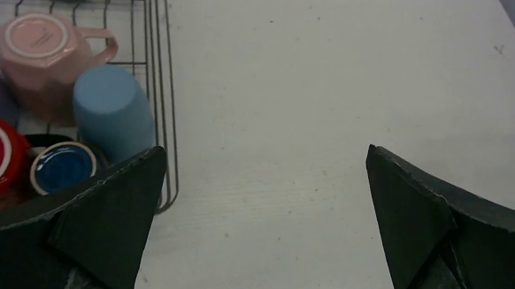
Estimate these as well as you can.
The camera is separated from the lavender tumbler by three hundred thirty-nine millimetres.
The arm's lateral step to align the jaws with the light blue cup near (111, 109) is one hundred forty millimetres left.
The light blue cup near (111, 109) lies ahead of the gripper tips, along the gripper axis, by one hundred twenty-three millimetres.
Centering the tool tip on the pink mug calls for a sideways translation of one hundred ninety-eight millimetres left.
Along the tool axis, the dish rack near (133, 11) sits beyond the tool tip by three hundred sixty-four millimetres.
